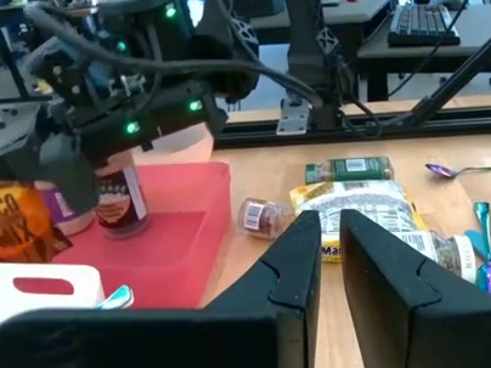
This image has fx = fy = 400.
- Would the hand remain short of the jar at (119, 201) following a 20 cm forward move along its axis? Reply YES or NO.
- YES
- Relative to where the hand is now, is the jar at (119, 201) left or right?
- left
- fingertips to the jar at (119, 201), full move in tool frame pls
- left: 20.5 cm, down: 14.9 cm, forward: 30.6 cm
